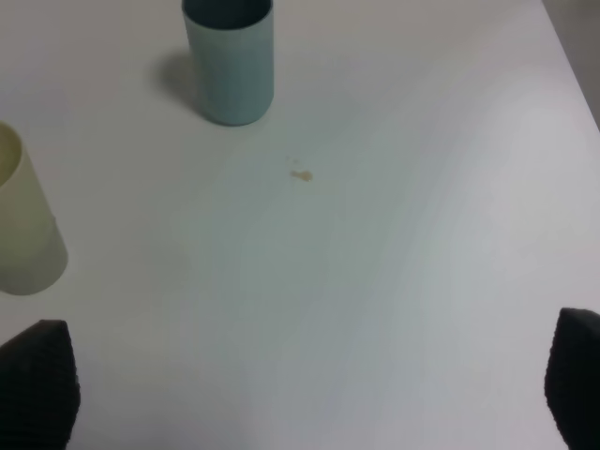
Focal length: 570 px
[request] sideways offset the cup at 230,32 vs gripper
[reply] Approximately 4.4 centimetres left.
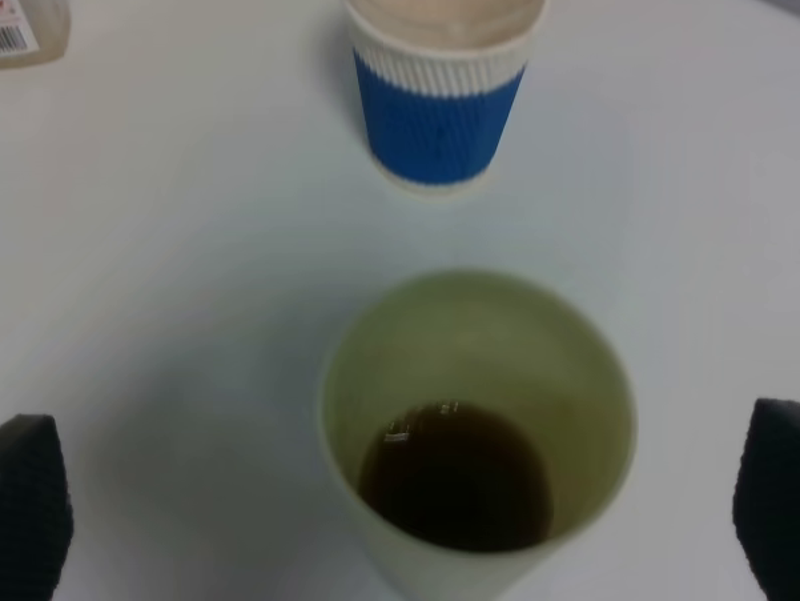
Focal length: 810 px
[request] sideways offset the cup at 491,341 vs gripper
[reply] Approximately 3.3 centimetres right.
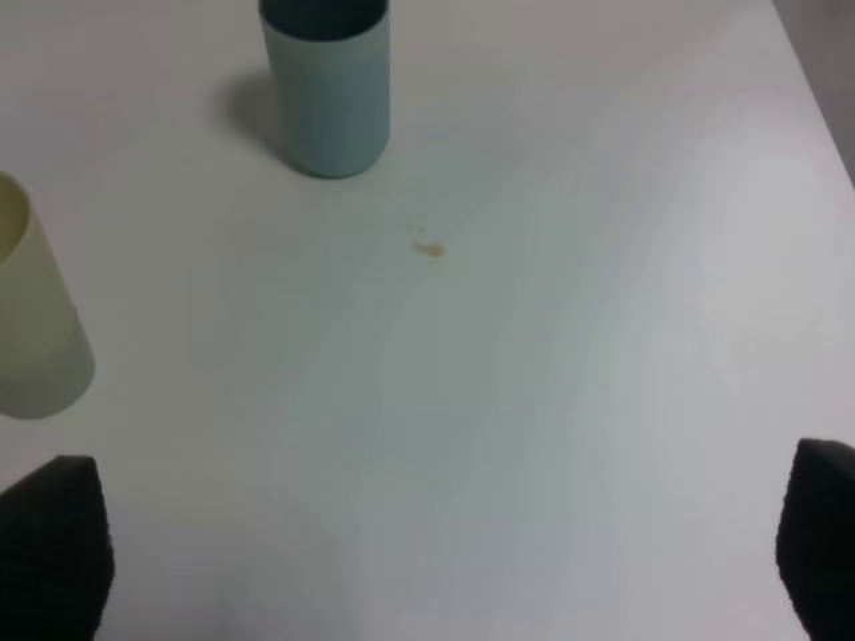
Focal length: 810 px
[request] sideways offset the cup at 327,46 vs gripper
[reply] Approximately 4.4 centimetres left.
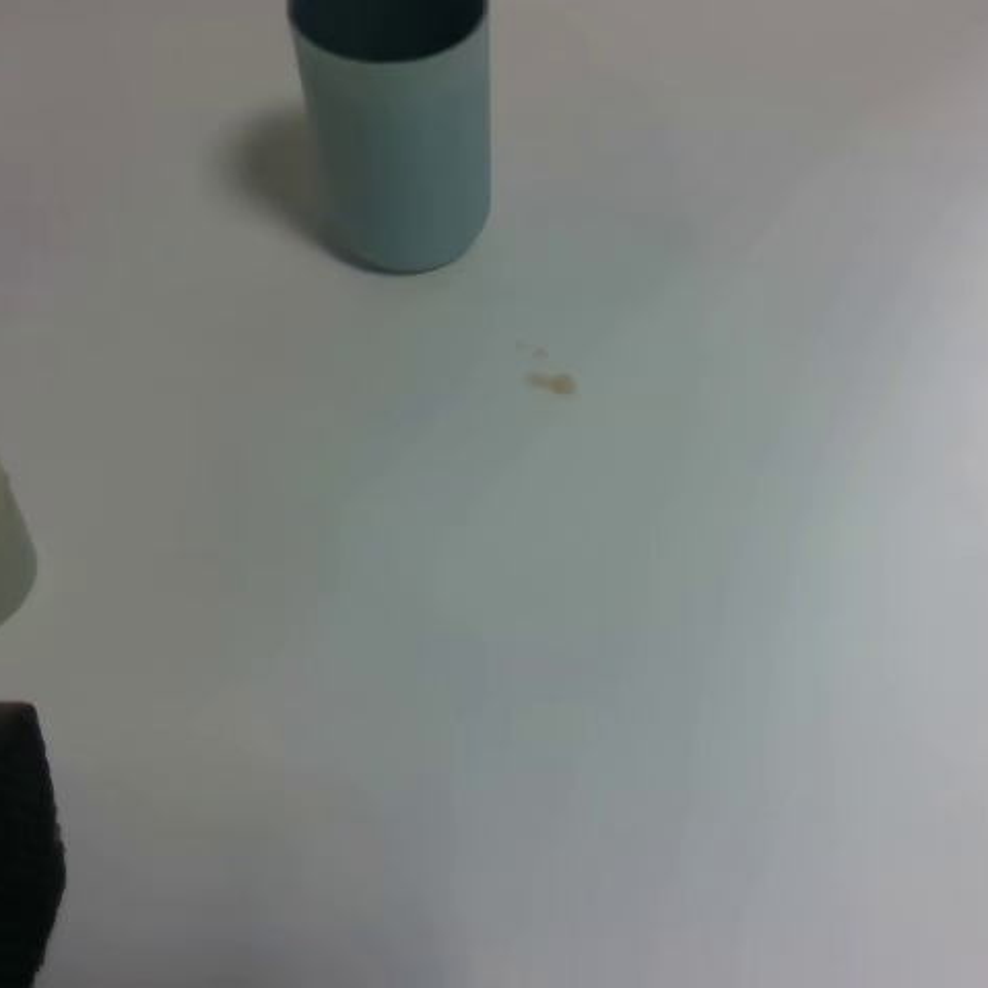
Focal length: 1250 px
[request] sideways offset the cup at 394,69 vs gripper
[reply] Approximately 4.4 centimetres left.
